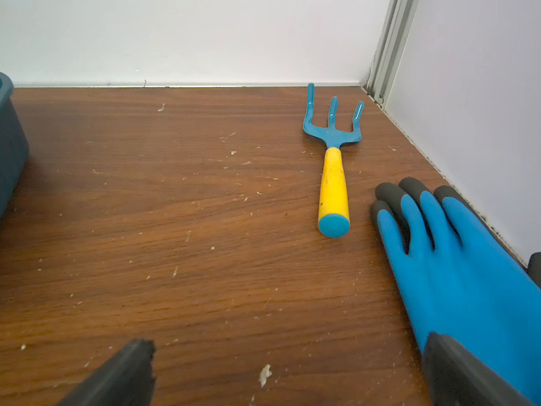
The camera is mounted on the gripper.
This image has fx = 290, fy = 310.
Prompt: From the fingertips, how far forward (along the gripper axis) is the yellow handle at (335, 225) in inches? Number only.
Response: 5.6

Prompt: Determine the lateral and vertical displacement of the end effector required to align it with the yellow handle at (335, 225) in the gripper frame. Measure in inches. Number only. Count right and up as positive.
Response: (+1.6, -1.8)

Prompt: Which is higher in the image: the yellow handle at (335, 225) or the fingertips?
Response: the yellow handle at (335, 225)

